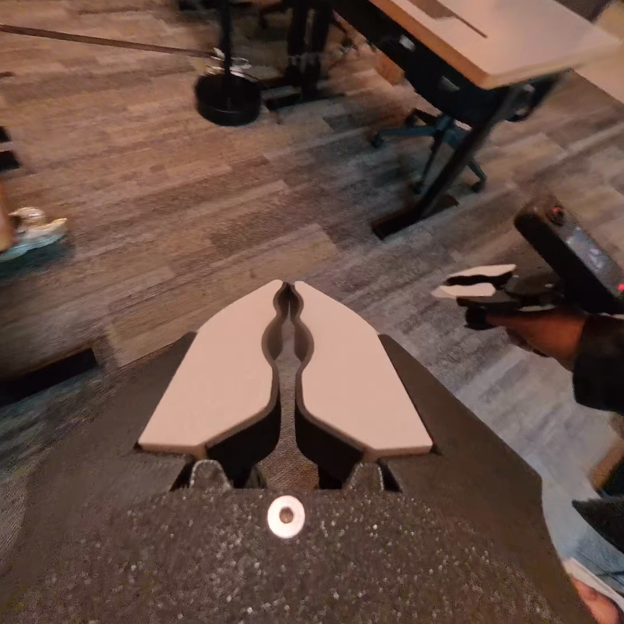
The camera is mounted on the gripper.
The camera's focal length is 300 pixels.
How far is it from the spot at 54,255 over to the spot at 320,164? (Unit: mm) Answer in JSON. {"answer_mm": 1302}
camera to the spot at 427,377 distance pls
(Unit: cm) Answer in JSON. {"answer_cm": 8.3}
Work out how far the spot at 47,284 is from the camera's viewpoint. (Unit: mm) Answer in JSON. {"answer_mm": 1059}
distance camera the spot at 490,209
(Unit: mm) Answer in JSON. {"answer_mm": 1753}
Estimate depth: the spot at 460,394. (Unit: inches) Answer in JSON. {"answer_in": 48.3}
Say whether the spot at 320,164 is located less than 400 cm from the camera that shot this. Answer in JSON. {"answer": true}
